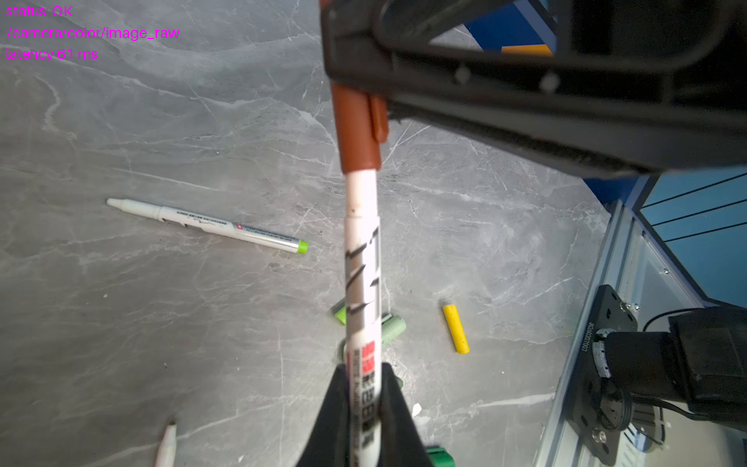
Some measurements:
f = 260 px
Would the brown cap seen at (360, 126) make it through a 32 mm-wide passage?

Yes

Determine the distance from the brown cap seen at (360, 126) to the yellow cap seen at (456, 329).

About 225 mm

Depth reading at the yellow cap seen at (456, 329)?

About 241 mm

